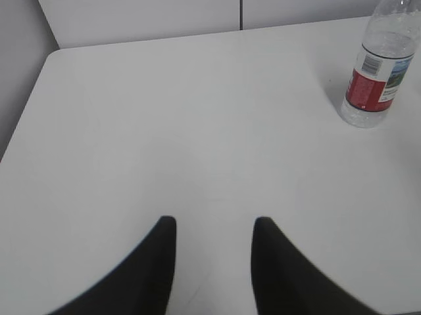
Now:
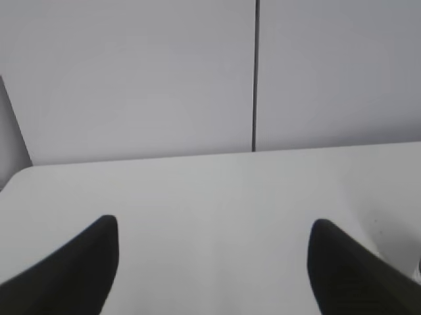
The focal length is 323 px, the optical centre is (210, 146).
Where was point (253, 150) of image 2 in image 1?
[240, 28]
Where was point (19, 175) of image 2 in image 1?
[51, 57]
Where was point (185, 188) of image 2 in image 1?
[185, 61]
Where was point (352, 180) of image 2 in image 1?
[317, 48]
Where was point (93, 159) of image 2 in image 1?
[108, 42]
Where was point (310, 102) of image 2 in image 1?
out of view
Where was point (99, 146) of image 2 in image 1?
[111, 30]
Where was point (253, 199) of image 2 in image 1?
[238, 66]
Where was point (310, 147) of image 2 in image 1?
[289, 24]
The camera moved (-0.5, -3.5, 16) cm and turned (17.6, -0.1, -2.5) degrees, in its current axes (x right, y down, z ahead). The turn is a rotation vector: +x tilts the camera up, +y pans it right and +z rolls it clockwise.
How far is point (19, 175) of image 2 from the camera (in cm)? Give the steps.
In image 1: (51, 57)
Lens distortion: small
Without the rotation = (51, 57) rotated by (-17.6, 0.1, 2.5) degrees = (60, 152)
Disparity in x = 60 - 19 = 41 px
Pixels from centre = 60 - 210 = -150 px
Depth = (focal length × move right - pixels from centre × move ahead) / disparity = (323 × (-0.5) - (-150) × 16) / 41 = (-161.5 - (-2400)) / 41 = 2238.5 / 41 = 54.6 cm
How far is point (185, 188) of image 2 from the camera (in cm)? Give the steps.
In image 1: (185, 61)
Lens distortion: small
Without the rotation = (185, 61) rotated by (-17.6, 0.1, 2.5) degrees = (188, 161)
Disparity in y = 161 - 188 = -27 px
Pixels from centre = 161 - 146 = 15 px
Depth = (focal length × move down - pixels from centre × move ahead) / disparity = (323 × (-3.5) - 15 × 16) / (-27) = (-1130.5 - 240) / (-27) = -1370.5 / (-27) = 50.8 cm
